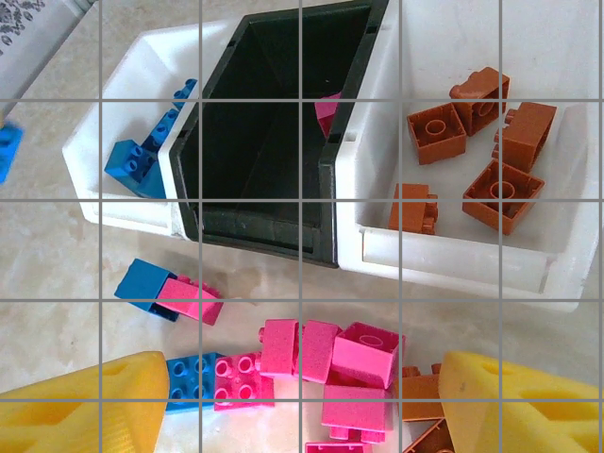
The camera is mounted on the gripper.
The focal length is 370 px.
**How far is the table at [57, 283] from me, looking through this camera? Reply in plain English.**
Depth: 34.8 centimetres.

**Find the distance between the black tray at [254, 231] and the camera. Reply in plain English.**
Roughly 24.8 centimetres from the viewpoint.

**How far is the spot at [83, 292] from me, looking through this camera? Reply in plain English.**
Maybe 33.0 centimetres.

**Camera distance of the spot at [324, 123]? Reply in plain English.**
28.6 centimetres, roughly.

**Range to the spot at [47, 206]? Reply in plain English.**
Around 41.3 centimetres.

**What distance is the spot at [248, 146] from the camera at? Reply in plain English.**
The spot at [248, 146] sits about 31.2 centimetres away.

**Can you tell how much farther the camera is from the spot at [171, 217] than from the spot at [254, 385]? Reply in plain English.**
5.5 centimetres behind.

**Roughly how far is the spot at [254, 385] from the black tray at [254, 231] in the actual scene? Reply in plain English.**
About 9.6 centimetres apart.

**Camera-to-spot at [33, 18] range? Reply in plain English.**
Maybe 63.1 centimetres.

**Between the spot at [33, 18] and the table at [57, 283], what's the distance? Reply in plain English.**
The distance is about 55.1 centimetres.

